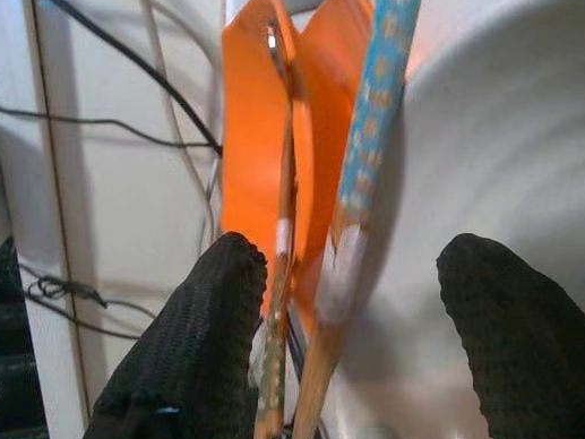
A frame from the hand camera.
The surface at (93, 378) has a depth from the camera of 55 centimetres.
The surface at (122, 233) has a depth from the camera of 50 centimetres.
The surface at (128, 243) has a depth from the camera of 51 centimetres.
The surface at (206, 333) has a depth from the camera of 7 centimetres.
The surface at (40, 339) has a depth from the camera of 49 centimetres.
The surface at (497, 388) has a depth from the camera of 7 centimetres.
